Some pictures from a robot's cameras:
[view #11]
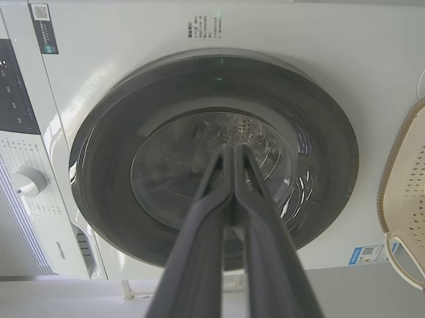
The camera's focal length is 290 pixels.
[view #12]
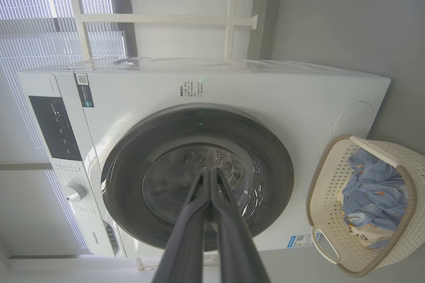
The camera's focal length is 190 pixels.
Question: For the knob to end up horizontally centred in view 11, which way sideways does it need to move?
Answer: right

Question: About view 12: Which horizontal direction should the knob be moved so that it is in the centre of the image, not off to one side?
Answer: right

